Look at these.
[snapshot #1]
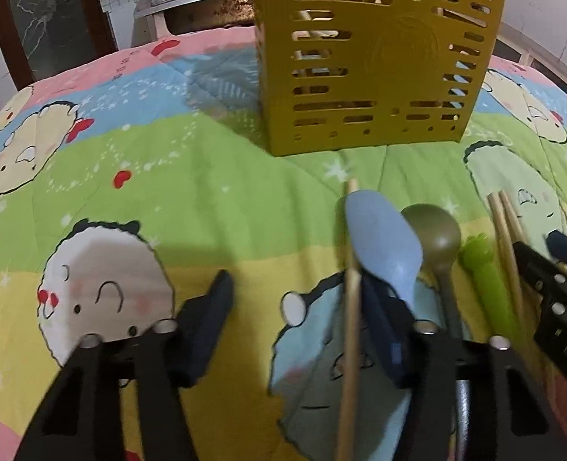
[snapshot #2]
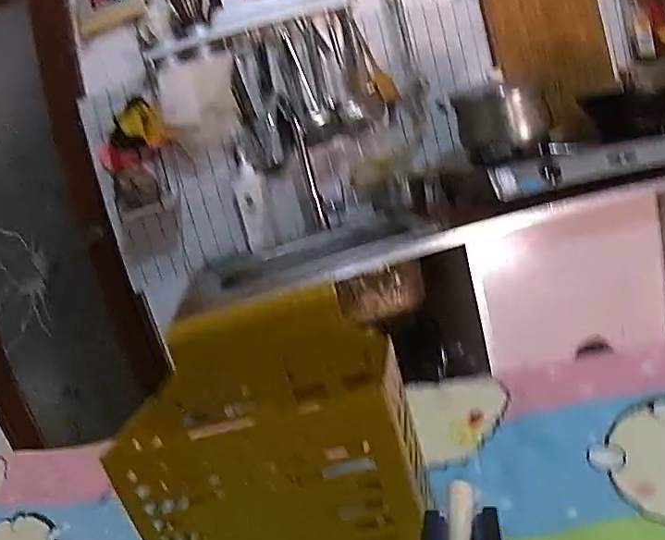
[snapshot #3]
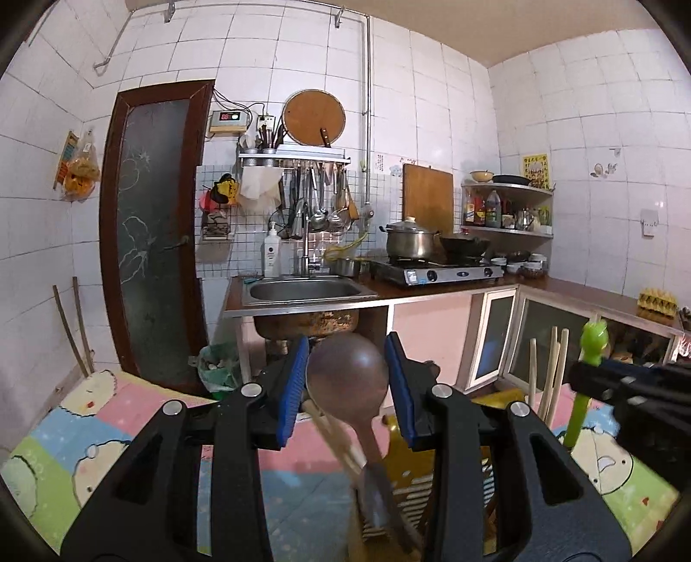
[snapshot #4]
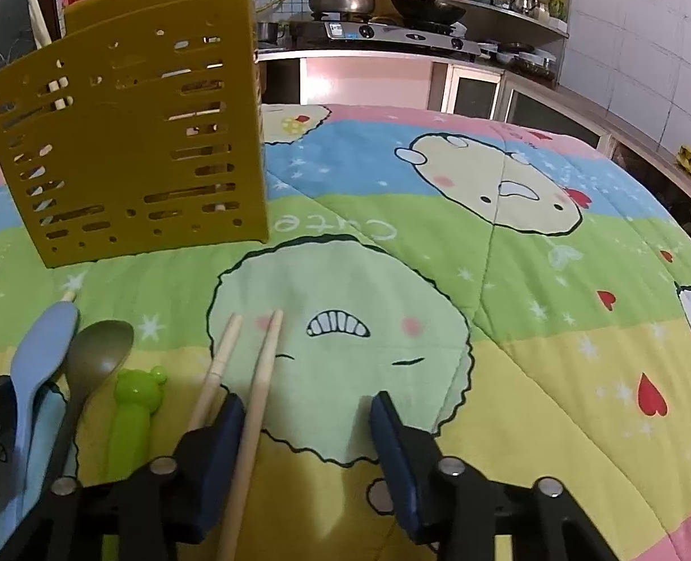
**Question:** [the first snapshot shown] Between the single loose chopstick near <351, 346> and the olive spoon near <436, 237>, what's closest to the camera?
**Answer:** the single loose chopstick

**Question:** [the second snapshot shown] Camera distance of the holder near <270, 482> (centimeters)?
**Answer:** around 24.7 cm

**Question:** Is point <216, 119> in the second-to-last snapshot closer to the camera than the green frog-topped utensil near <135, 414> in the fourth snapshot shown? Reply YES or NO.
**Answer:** NO

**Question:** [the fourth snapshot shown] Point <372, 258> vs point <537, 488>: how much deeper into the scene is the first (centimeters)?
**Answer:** around 11.0 cm

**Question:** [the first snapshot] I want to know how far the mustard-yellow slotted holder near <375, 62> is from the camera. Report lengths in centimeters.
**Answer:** around 11.6 cm

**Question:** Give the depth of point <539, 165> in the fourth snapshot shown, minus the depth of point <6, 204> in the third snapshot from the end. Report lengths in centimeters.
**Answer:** -124.9 cm

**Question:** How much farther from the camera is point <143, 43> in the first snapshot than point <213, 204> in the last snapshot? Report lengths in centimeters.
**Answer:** 83.9 cm

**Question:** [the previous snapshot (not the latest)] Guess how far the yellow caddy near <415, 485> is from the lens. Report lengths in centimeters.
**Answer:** around 13.9 cm

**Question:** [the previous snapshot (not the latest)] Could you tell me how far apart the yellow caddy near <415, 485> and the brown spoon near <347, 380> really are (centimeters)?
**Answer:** around 12.3 cm

